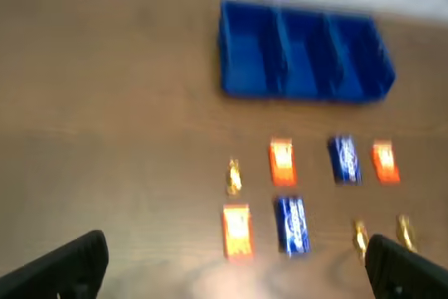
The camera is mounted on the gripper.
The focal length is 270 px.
Ranking the tray and the blue pack at [294, 241] by depth, the farther comes out as the tray.
Along its longest axis, the orange box at [281, 149] measures eight centimetres.
The span of the blue pack at [294, 241] along its longest direction is eight centimetres.
From the image, the width of the blue pack at [294, 241] is estimated at four centimetres.
